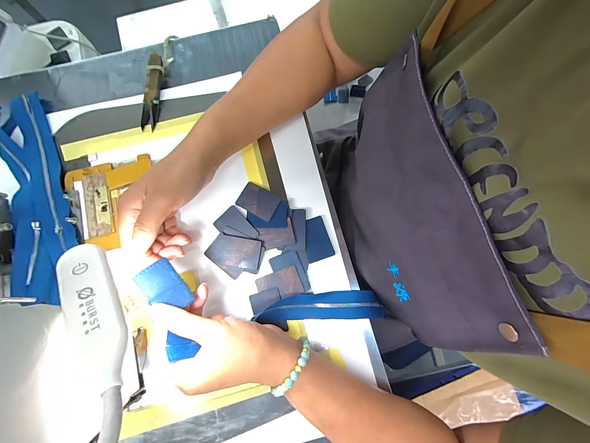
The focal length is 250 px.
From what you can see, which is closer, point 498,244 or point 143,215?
point 498,244

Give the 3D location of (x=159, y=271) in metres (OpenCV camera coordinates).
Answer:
(-0.128, 0.048, 0.238)

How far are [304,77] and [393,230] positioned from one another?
20.2 centimetres

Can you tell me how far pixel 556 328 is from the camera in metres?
0.155

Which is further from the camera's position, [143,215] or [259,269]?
[259,269]

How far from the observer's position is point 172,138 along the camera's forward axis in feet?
1.130

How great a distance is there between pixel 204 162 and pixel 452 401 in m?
0.520

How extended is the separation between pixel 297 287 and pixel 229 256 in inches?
3.54

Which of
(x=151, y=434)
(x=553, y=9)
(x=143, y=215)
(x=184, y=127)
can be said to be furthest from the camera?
(x=184, y=127)

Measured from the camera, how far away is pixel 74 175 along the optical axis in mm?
327

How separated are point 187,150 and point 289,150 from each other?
137 millimetres

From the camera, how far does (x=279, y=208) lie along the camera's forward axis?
1.033 feet

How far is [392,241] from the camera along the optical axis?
24.0 cm

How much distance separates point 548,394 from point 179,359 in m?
0.270

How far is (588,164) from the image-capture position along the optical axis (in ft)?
0.422

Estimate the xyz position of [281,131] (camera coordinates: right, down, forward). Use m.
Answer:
(-0.018, -0.121, 0.340)

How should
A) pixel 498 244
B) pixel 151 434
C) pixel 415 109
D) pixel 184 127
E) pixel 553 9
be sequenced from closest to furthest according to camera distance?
pixel 553 9 → pixel 498 244 → pixel 415 109 → pixel 151 434 → pixel 184 127

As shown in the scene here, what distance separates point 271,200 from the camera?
0.317 meters

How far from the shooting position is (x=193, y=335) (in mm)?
222

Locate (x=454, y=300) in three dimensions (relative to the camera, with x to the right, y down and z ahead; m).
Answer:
(0.126, 0.062, 0.200)

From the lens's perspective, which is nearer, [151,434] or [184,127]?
[151,434]

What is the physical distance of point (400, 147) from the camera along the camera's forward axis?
0.705 feet

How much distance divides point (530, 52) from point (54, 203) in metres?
0.468
